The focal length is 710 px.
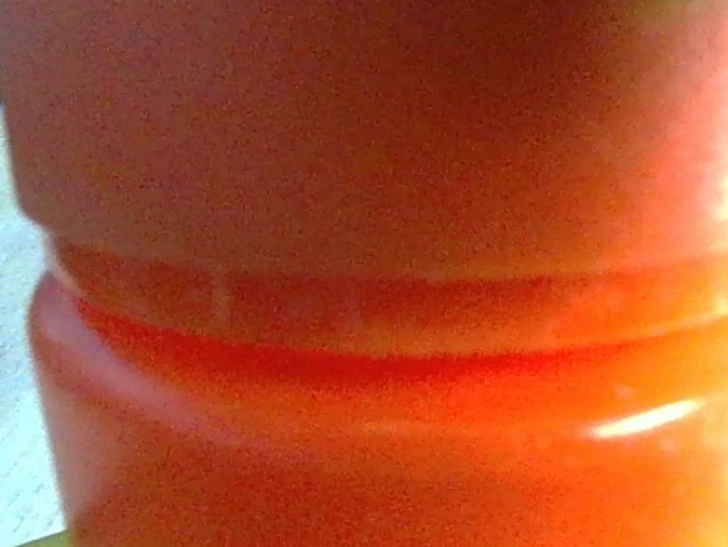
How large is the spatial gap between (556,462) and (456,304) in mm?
12

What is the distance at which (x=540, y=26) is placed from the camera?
40mm

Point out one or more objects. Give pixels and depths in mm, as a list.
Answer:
- orange pill bottle (423,497): 44 mm

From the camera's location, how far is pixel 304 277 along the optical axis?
0.150 ft

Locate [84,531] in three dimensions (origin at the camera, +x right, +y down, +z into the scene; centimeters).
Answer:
(-2.2, 2.0, 5.6)

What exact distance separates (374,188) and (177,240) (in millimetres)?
14

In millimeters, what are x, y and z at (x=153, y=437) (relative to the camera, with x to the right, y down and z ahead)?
(-14, 11, 48)

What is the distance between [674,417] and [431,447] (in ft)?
0.054

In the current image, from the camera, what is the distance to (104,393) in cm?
5.0

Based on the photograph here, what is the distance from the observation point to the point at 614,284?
46 mm

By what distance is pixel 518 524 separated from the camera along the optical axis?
45 millimetres

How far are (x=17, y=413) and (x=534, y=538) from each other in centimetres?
39.1

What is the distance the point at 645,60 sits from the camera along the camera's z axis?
4.1 centimetres

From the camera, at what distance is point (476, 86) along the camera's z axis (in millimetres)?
41

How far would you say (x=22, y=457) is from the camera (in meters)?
0.359
